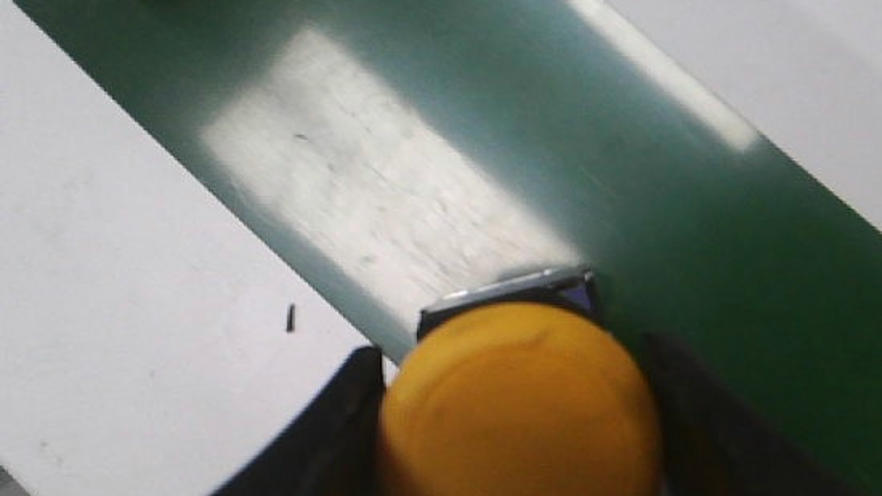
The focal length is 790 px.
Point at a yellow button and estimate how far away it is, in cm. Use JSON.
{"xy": [521, 456], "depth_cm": 9.2}
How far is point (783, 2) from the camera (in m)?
0.36
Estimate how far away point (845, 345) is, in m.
0.27
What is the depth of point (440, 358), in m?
0.10
